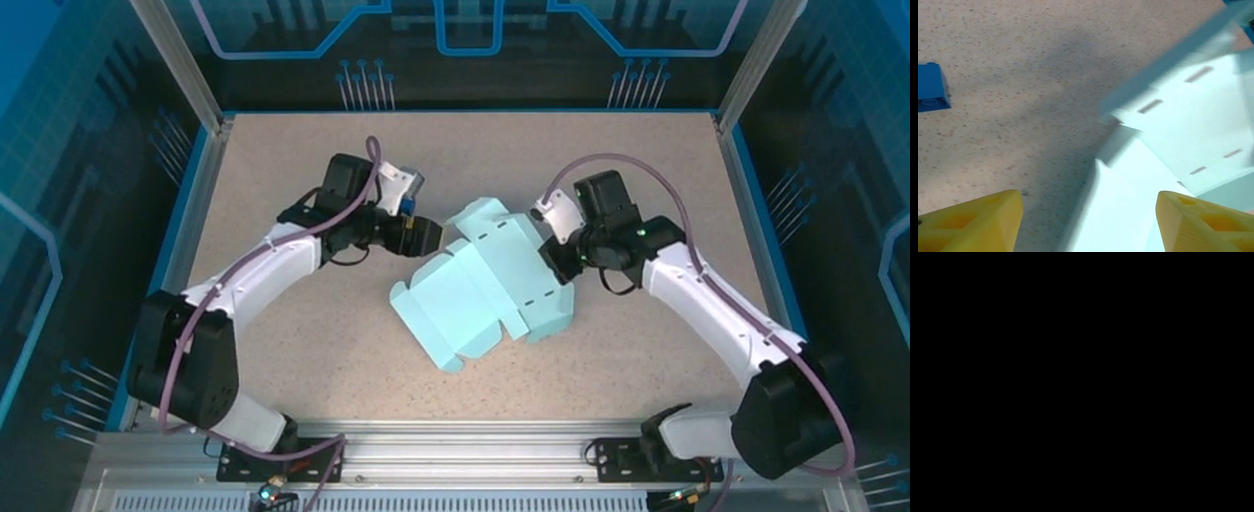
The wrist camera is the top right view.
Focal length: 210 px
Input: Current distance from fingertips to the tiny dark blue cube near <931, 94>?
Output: 200 mm
